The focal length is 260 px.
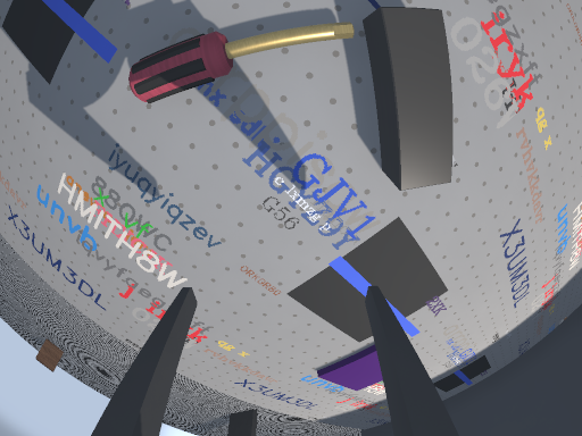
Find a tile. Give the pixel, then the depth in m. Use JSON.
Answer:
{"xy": [355, 370], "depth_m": 0.267}

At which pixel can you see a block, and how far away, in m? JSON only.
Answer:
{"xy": [412, 94], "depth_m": 0.099}

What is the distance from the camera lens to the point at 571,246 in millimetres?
191

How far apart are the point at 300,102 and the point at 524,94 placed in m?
0.167

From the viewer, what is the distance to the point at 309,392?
320 millimetres

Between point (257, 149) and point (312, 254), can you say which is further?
point (312, 254)

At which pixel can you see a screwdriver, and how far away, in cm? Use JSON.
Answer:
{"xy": [215, 58], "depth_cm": 9.8}

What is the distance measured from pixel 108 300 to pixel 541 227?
0.464 metres

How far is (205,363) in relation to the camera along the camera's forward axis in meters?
0.277

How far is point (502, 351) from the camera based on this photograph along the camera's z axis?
311 millimetres

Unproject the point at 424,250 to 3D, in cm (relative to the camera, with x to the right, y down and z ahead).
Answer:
(10.5, 2.6, 18.4)

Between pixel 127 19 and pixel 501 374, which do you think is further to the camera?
pixel 501 374

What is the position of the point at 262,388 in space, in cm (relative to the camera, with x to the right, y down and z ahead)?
(-4.2, 24.6, 31.4)

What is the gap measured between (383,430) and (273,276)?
60.2 cm

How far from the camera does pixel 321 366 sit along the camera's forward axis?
27.4cm

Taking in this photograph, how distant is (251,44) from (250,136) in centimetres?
5.4

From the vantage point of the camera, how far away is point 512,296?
226mm

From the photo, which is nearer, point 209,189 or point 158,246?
point 209,189

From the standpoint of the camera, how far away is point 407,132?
4.26 inches

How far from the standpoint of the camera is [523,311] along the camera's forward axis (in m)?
0.249
